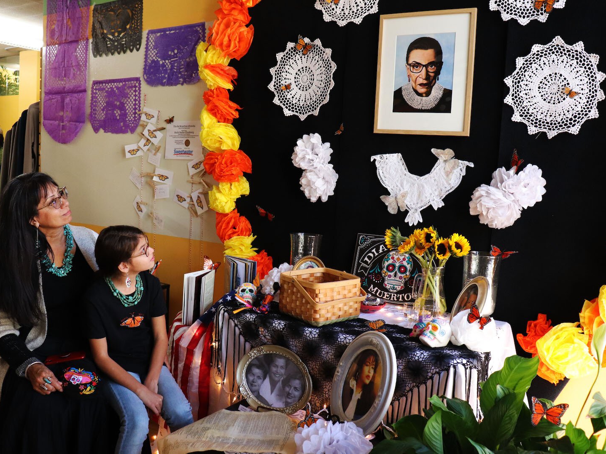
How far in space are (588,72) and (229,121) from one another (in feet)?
5.77

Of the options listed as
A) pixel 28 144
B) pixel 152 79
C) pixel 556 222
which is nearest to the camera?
pixel 556 222

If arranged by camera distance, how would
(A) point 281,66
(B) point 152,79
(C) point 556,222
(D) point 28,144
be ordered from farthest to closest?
1. (D) point 28,144
2. (B) point 152,79
3. (A) point 281,66
4. (C) point 556,222

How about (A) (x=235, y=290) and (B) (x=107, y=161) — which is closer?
(A) (x=235, y=290)

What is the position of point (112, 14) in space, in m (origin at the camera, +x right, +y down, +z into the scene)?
(-1.36, -1.52, 3.57)

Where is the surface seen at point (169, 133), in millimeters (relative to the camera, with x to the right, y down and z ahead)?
(-890, -622, 3322)

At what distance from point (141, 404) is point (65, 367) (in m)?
0.34

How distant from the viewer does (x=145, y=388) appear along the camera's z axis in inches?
75.4

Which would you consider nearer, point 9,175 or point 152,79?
point 152,79

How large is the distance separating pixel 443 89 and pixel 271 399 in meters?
1.56

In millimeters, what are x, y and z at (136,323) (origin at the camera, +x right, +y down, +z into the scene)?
(-674, 391, 2023)

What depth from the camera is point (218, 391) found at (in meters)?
2.25

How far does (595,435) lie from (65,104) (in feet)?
13.2

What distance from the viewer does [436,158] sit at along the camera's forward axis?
2369 millimetres

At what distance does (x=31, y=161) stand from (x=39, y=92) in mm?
621

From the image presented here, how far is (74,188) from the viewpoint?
396cm

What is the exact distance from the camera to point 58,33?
154 inches

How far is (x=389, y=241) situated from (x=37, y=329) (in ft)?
4.85

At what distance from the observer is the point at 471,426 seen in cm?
98

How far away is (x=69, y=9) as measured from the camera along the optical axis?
3827 millimetres

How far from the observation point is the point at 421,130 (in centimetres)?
236

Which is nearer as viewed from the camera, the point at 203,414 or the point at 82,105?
the point at 203,414

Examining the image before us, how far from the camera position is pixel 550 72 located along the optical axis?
211 centimetres
